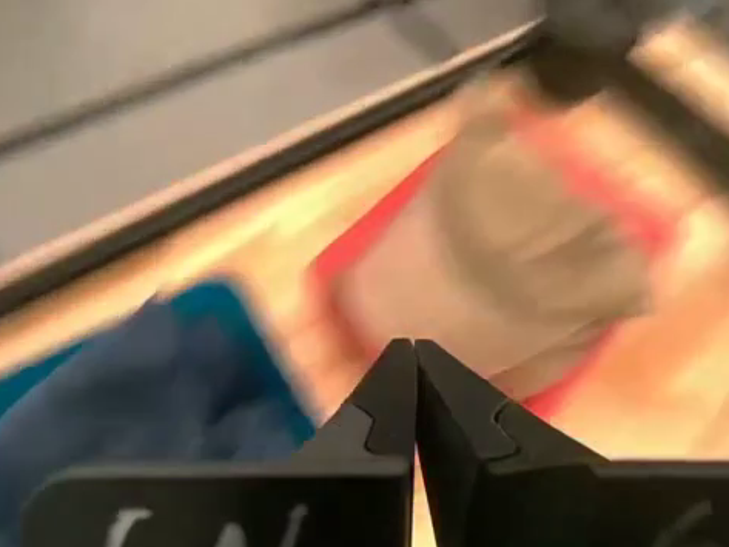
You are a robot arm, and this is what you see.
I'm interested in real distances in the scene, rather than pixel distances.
Please compute the straight-line distance between the spot at <299, 91> and the spot at <130, 364>.
Answer:
147.1 cm.
Work out how far the spot at <239, 116> is from the camera's viewpoint.
Answer:
153.1 cm.
What's the z-distance of the spot at <299, 91> from the camera?
Answer:
160.7 cm.
Compute the depth of the spot at <130, 364> in camera coordinates.
Answer:
28.3 cm.
What's the length of the vector from the spot at <518, 225> to the spot at <697, 282>?
Answer:
26.8 cm.
Checking: how far is the spot at <697, 282> from my camera right now?
Answer:
46.6 cm.
